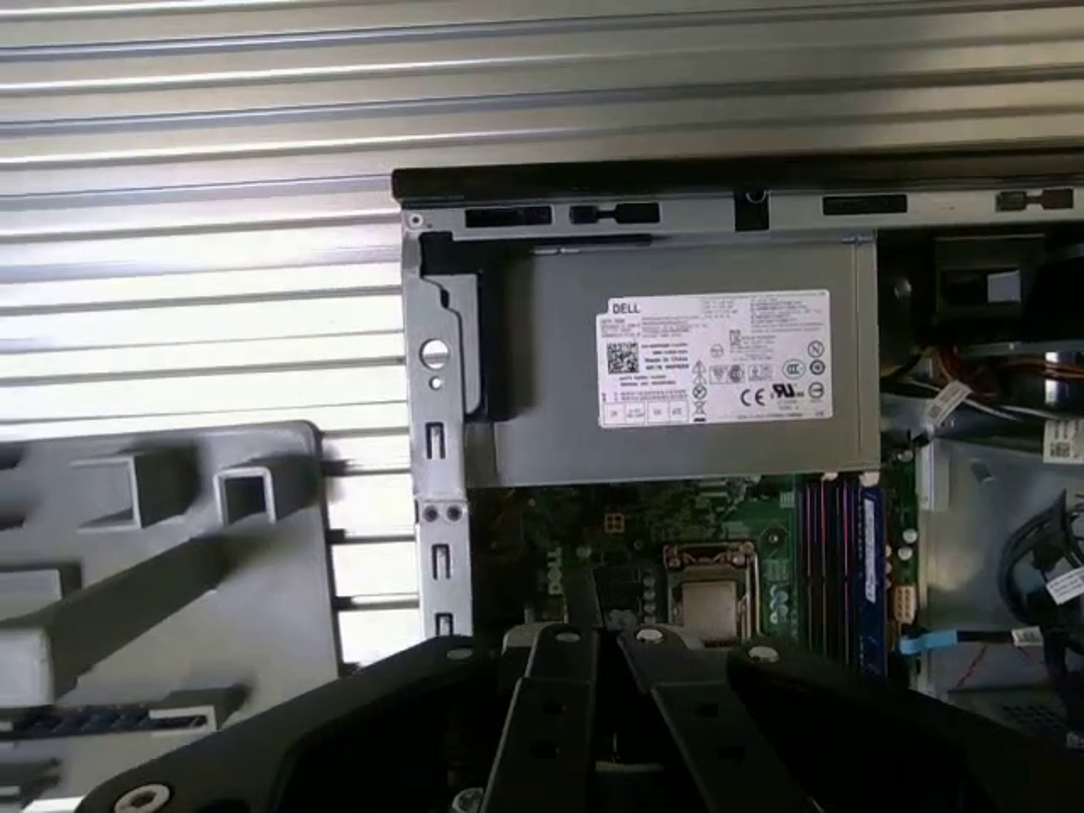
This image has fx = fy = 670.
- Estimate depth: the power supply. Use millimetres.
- approximately 222 millimetres
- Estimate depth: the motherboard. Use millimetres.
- approximately 369 millimetres
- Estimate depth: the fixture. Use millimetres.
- approximately 339 millimetres
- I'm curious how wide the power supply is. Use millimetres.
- approximately 77 millimetres
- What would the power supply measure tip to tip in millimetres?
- approximately 123 millimetres
